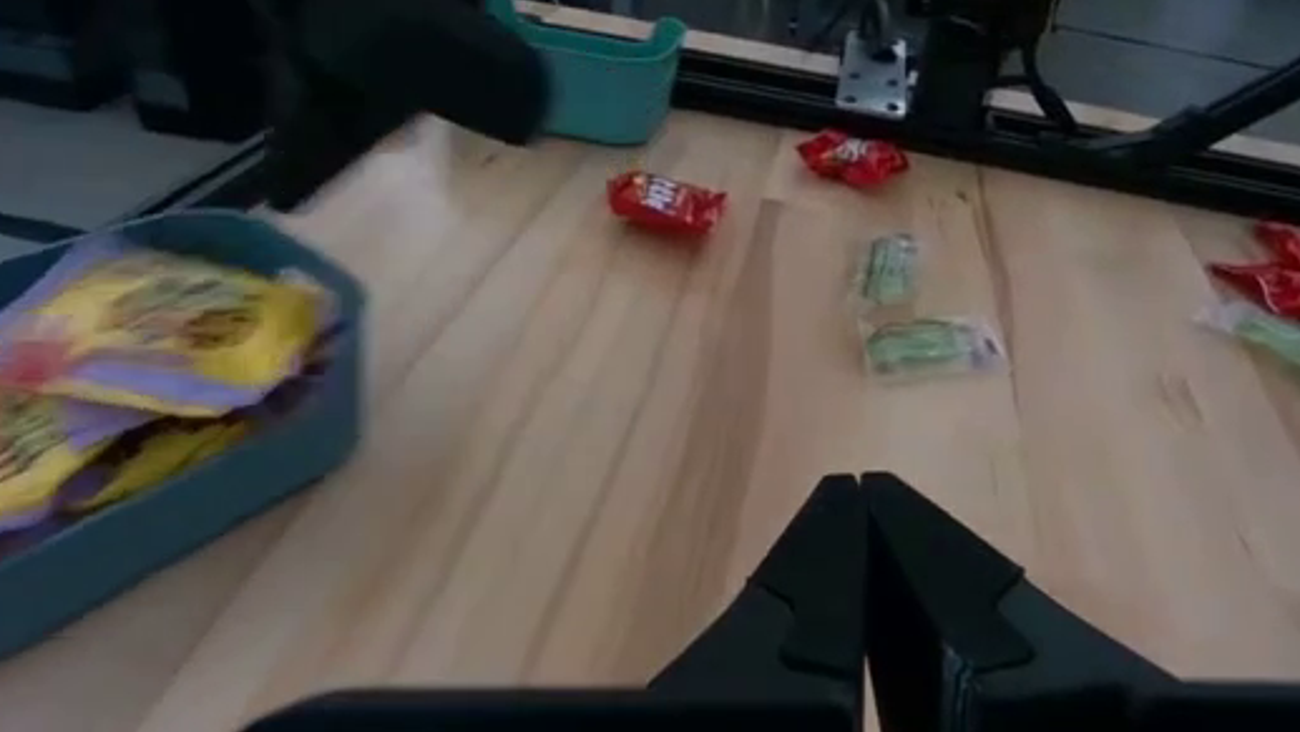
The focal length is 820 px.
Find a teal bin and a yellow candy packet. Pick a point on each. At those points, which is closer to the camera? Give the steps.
Teal bin: at (612, 74), depth ≈ 49.5 cm
Yellow candy packet: at (154, 330), depth ≈ 25.0 cm
Compare the depths: 25.0 < 49.5
Closer: yellow candy packet
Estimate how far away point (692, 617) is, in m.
0.260
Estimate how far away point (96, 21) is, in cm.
204.8
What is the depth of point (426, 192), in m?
0.443
